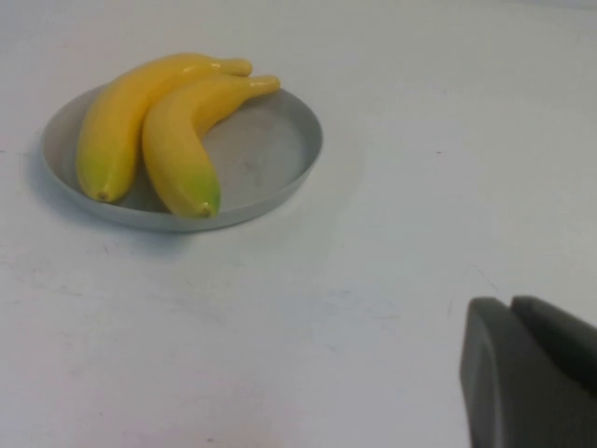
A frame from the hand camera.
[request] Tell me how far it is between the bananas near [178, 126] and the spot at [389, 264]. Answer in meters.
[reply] About 0.157 m apart.
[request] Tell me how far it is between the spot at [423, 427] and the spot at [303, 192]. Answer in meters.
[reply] About 0.183 m apart.
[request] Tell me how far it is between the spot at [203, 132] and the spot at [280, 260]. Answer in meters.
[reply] About 0.132 m apart.
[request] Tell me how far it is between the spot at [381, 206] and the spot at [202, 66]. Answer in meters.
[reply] About 0.185 m apart.
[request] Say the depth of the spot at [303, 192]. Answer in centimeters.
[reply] 38.5 cm or so.
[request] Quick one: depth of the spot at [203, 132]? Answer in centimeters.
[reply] I'd say 40.8 cm.
